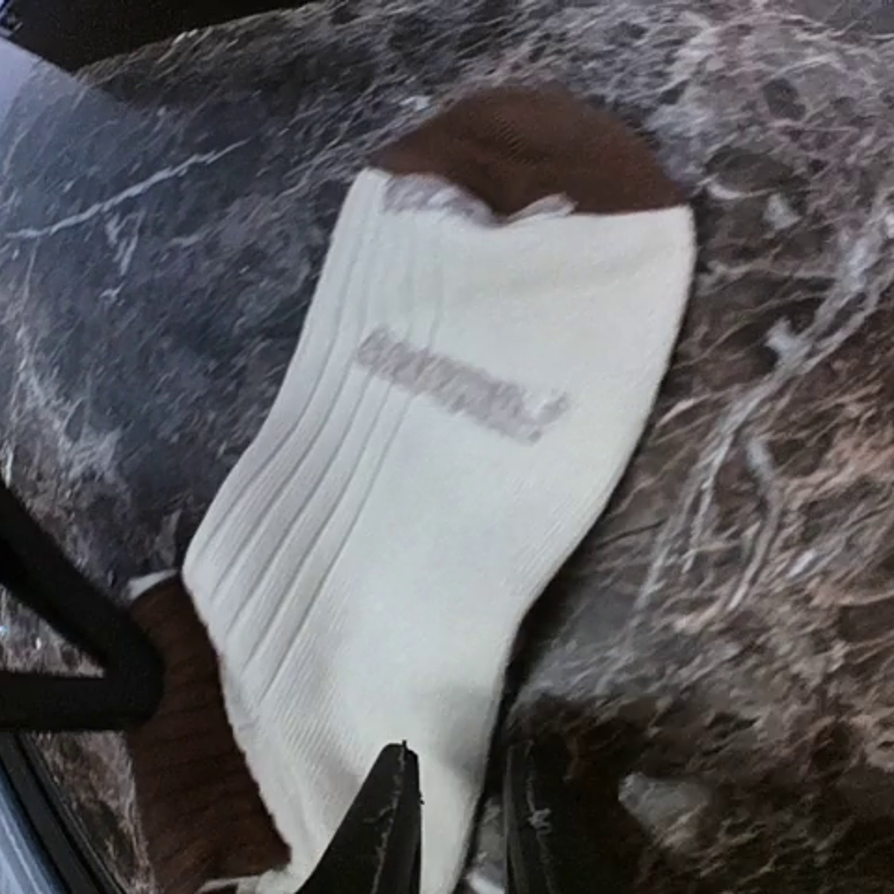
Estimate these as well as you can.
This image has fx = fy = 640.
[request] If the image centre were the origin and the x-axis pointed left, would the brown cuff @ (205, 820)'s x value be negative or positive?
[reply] positive
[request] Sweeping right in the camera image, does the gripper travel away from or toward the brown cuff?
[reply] away from
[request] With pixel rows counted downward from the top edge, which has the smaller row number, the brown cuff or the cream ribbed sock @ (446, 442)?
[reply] the cream ribbed sock
